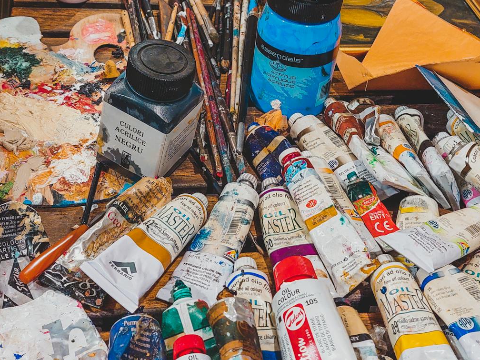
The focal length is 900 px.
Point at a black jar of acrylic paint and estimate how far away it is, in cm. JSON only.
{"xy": [150, 110], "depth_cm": 63.4}
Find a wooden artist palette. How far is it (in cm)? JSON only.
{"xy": [30, 108], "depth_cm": 72.0}
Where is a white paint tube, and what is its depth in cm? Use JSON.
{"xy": [420, 346], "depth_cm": 57.4}
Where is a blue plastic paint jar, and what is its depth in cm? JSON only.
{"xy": [299, 30], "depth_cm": 70.3}
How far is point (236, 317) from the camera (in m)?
0.572
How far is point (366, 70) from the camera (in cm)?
80.2
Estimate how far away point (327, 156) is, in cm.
70.5
